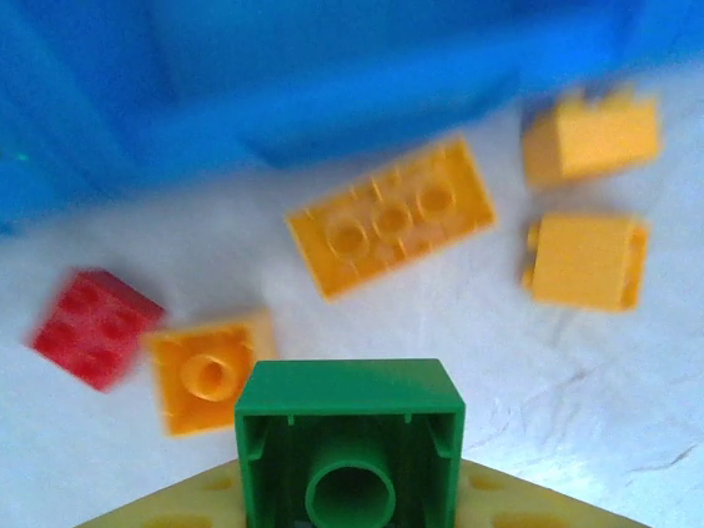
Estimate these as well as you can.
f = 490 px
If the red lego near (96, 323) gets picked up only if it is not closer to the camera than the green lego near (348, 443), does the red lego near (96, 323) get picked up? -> yes
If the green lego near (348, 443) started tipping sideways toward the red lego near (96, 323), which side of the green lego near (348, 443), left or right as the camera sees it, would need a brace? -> left
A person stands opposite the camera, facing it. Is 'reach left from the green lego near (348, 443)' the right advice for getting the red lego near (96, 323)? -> no
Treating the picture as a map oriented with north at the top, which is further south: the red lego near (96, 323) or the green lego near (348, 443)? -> the green lego
